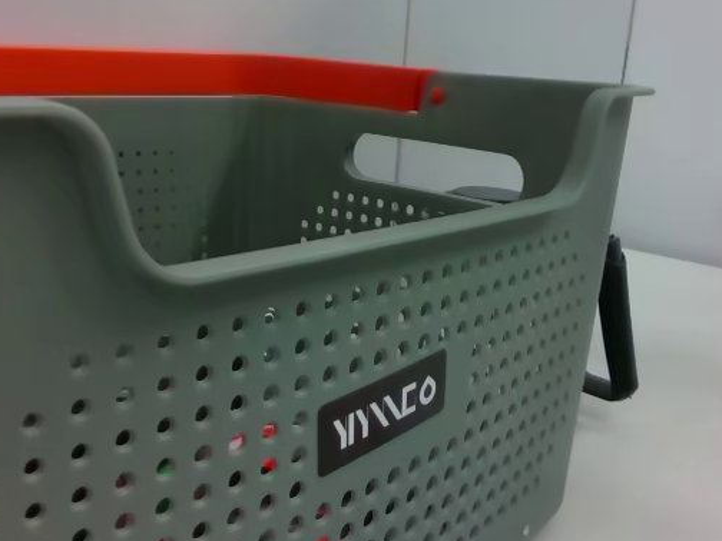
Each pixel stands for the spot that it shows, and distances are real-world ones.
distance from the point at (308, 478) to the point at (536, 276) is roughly 12.2 centimeters
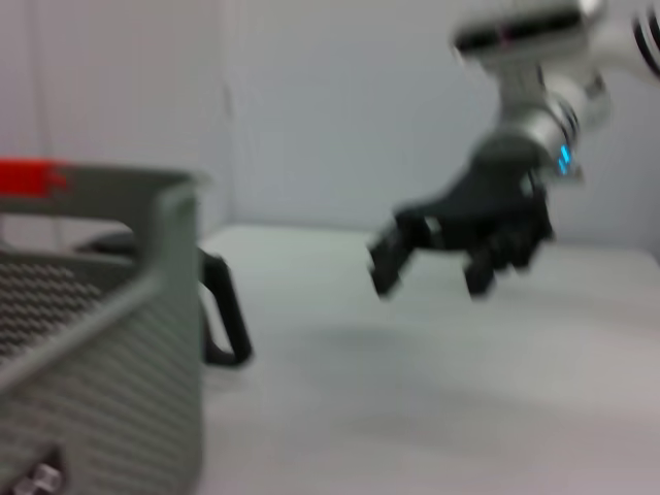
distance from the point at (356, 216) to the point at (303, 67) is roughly 21.7 centimeters
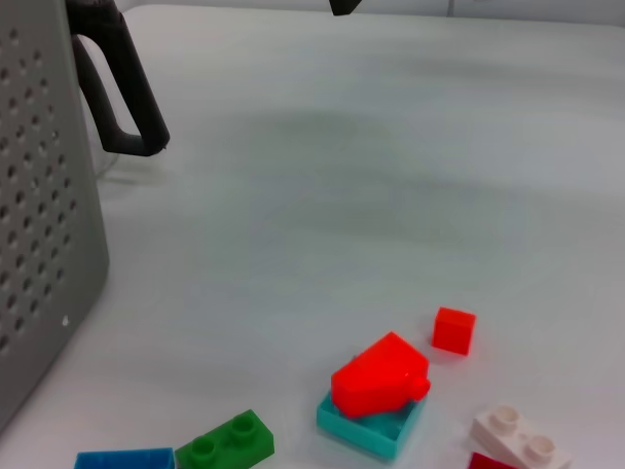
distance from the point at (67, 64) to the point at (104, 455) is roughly 14.5 centimeters
